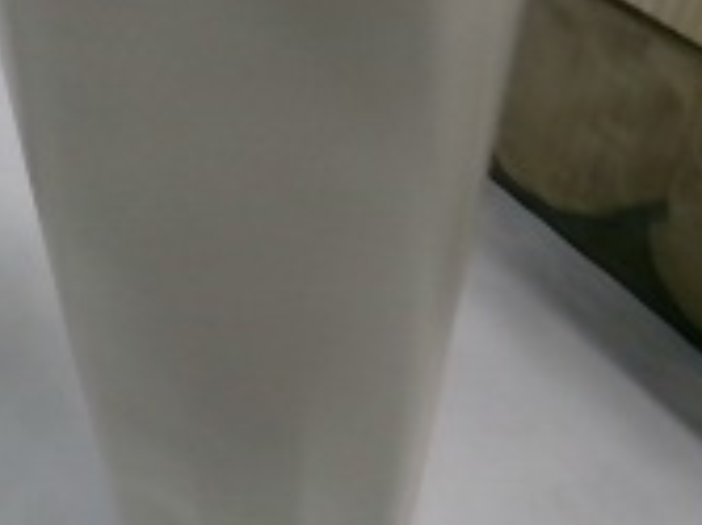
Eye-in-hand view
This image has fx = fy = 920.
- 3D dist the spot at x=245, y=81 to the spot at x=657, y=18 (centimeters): 17
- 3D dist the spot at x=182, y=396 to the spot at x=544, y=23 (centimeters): 17
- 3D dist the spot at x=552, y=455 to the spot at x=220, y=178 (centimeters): 17
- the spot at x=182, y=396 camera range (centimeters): 11
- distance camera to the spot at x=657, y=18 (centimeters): 23
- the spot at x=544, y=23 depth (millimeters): 245
